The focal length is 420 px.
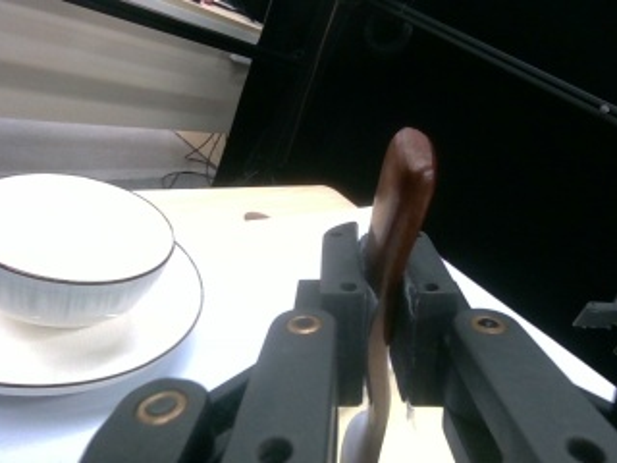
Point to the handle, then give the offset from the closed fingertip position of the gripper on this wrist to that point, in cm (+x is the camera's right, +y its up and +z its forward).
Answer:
[396, 222], offset (0.1, 0.9, -3.4)

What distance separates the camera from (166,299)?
1.051 ft

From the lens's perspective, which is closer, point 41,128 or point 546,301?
point 546,301

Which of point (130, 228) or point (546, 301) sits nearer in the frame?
point (130, 228)

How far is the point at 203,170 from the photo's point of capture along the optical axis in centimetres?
222.5

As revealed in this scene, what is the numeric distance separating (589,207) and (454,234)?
39.9cm

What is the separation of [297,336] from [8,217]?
27.5 cm

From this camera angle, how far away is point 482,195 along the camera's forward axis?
1.295 metres

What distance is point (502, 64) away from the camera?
1.177 meters

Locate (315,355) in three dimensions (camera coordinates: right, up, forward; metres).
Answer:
(0.001, -0.019, 0.063)

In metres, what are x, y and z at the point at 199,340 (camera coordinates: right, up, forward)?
(-0.082, -0.083, 0.323)

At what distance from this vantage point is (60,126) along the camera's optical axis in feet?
6.039

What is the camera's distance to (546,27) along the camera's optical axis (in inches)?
44.89

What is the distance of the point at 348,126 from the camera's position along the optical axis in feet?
5.310

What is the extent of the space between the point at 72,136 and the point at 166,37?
2.070ft

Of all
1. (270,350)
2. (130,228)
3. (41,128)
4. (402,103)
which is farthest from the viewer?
(41,128)

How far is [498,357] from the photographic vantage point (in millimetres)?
60

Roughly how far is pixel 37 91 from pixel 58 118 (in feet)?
0.392
